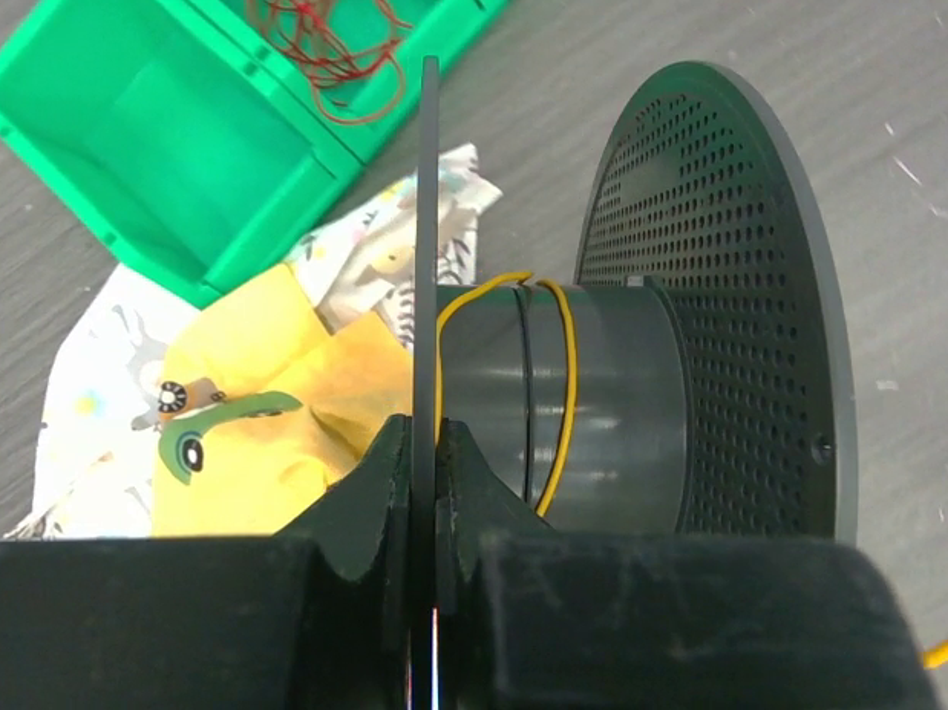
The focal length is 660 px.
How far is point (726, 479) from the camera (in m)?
0.143
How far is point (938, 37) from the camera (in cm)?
35.0
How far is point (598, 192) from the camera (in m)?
0.232
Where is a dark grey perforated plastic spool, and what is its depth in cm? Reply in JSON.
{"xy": [706, 227], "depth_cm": 15.3}
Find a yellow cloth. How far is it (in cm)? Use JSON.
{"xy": [254, 453], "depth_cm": 31.2}
